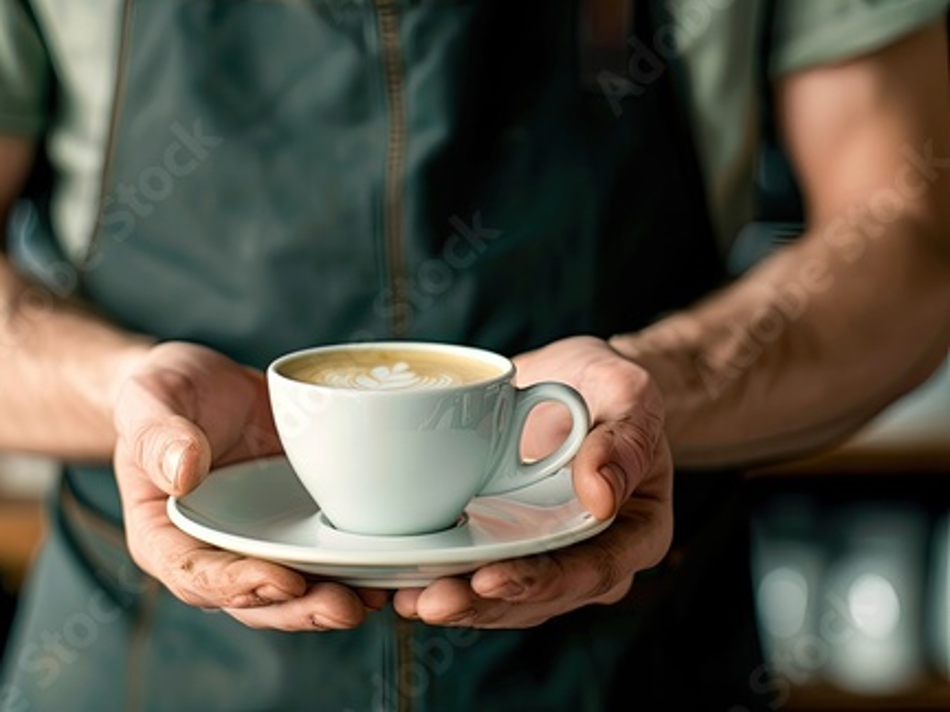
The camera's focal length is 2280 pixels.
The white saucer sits 0.73 m from the camera.
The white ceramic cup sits 0.79 m from the camera.
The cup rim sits 0.85 m from the camera.
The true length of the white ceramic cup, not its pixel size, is 0.11 m.
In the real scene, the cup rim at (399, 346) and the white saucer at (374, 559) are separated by 0.13 m, point to point.
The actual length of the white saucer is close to 0.15 m.
